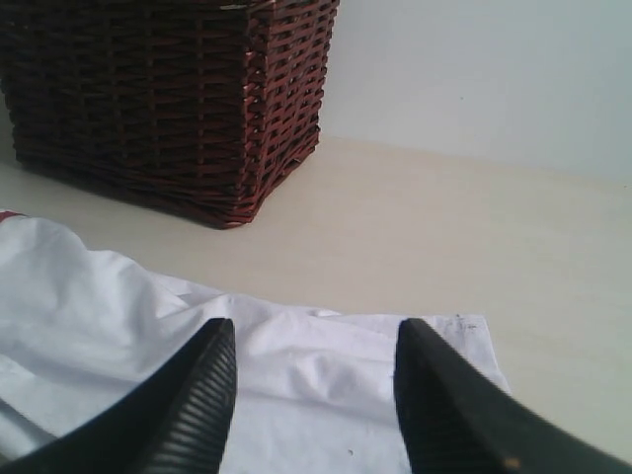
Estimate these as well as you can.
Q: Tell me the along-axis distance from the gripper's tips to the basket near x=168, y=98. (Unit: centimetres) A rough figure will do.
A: 32
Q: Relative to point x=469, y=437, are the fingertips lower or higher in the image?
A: higher
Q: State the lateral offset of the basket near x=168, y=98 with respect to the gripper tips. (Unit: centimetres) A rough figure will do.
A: left: 12
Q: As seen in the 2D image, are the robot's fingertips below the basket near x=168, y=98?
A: yes
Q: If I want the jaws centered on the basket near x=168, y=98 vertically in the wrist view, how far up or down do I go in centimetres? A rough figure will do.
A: up: 2
